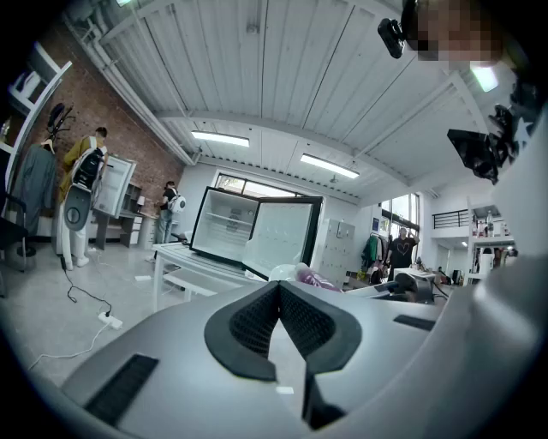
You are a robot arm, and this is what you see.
What distance separates the fridge at <226, 224> from the camera? No need to be exact. -> around 105 cm
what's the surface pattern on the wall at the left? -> It has a reddish-brown brick pattern.
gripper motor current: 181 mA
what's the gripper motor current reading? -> 181 mA
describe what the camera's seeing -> A fisheye view past a gripper's dark jaws into a bright workshop-like room, with an open mini fridge on a table, several people and clothes hanging on both sides.
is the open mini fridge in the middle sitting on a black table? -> No, the table under it is white.
